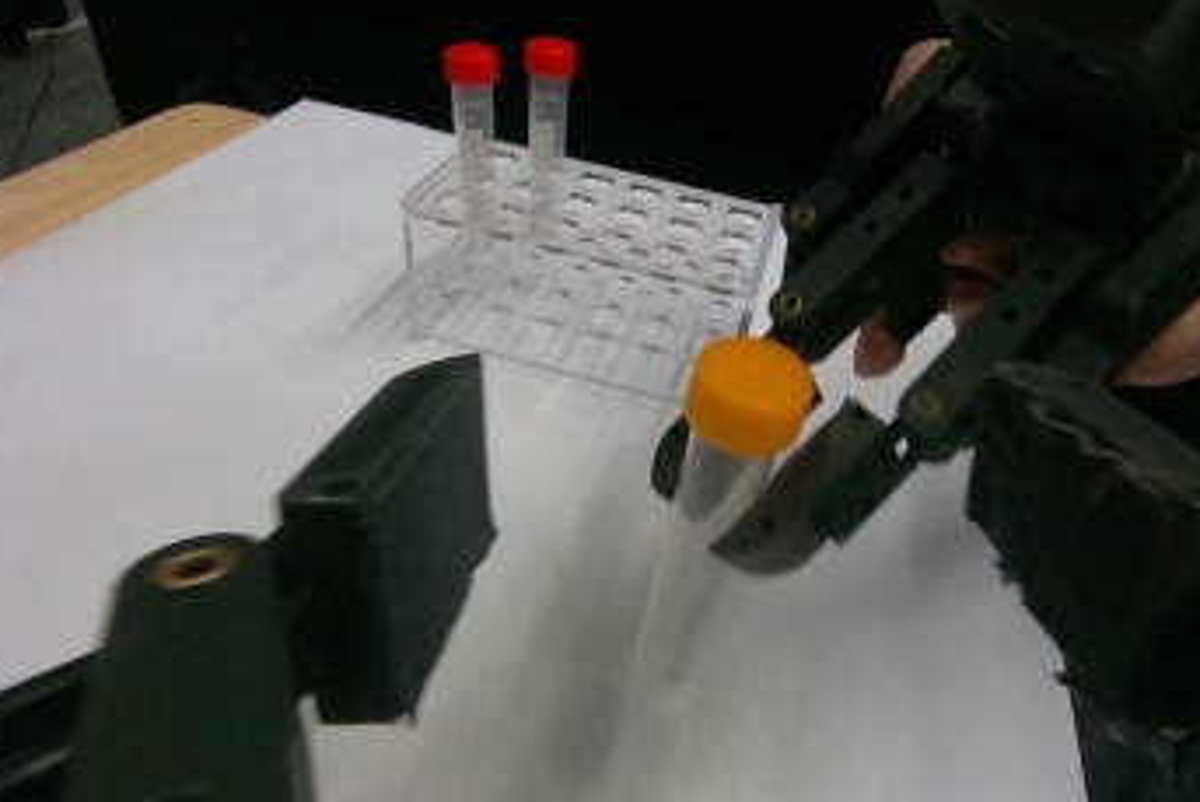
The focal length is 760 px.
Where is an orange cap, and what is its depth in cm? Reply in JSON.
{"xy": [750, 390], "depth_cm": 12.7}
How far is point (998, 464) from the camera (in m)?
0.093
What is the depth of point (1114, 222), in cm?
14.6
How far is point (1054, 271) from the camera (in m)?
0.147
